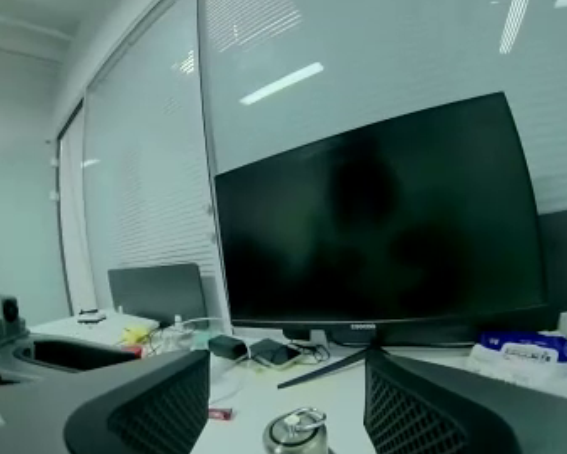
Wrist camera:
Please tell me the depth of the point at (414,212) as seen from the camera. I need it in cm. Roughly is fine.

38cm

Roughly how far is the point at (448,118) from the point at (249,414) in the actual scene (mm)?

589mm

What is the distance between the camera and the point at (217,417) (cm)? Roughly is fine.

36cm

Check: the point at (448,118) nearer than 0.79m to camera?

yes

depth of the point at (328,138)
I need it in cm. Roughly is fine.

45cm

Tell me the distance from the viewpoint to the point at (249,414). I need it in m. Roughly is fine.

0.36m

